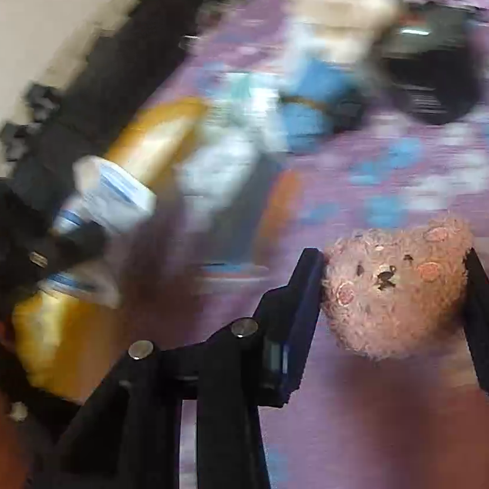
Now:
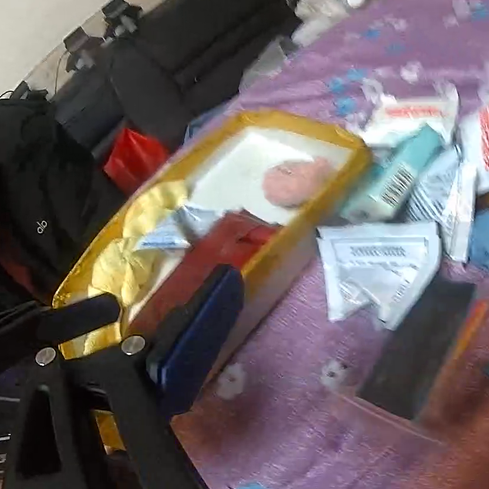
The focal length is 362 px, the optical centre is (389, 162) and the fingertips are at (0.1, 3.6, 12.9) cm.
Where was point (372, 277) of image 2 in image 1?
[216, 185]
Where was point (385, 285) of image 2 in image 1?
[225, 186]
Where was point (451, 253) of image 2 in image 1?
[269, 146]
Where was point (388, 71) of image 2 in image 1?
[237, 55]
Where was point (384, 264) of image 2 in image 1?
[222, 172]
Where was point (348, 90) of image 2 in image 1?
[208, 81]
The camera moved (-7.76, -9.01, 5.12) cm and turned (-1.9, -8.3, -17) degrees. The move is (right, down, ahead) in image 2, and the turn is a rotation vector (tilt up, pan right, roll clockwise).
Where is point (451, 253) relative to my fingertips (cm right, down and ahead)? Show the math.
Match in image 1: (269, 146)
Lens distortion: small
Without the rotation = (269, 146) rotated by (1.9, 8.3, 17) degrees = (335, 109)
Parallax in y = 109 - 253 = -144 px
Pixels from centre = 109 - 162 = -53 px
Depth = (focal length * move down - pixels from centre * move ahead) / parallax = (362 * (-9.01) - (-53) * 5.12) / (-144) = (-3261.62 - (-271.36)) / (-144) = -2990.26 / (-144) = 20.8 cm
Right of the camera ~ 3.7 cm
Down from the camera ~ 5.4 cm
From the fingertips = (right, down, depth) - fingertips = (3.7, 5.4, 20.8) - (0.1, 3.6, 12.9) = (3.6, 1.8, 7.9) cm
Between the fingers? no
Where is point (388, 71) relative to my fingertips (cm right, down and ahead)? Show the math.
Match in image 1: (237, 55)
Lens distortion: too large to triangulate
Estimated depth ~ 33.4 cm
Right of the camera = (x - centre x) * depth / focal length = (388 - 389) * 33.4 / 362 = -0.1 cm
Down from the camera = (y - centre y) * depth / focal length = (71 - 162) * 33.4 / 362 = -8.4 cm
From the fingertips = (right, down, depth) - fingertips = (-0.1, -8.4, 33.4) - (0.1, 3.6, 12.9) = (-0.2, -12.0, 20.5) cm
Between the fingers? no
